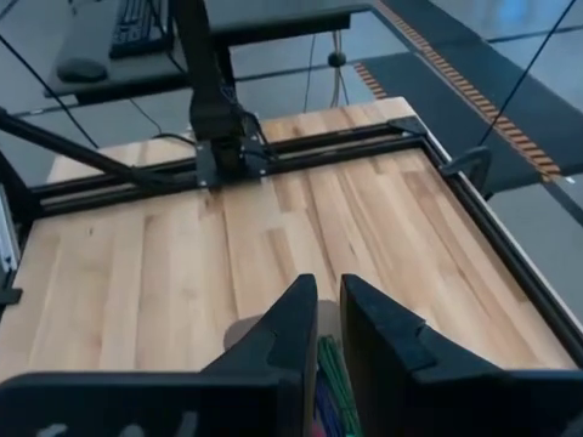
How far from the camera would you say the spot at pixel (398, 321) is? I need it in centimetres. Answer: Depth: 8 centimetres.
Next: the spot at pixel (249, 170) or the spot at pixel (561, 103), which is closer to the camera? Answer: It's the spot at pixel (249, 170).
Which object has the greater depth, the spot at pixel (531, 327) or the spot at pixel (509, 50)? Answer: The spot at pixel (509, 50) is farther.
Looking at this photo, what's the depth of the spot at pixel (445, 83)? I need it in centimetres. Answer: 263 centimetres from the camera.
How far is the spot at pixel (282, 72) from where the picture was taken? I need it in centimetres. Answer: That's 279 centimetres.
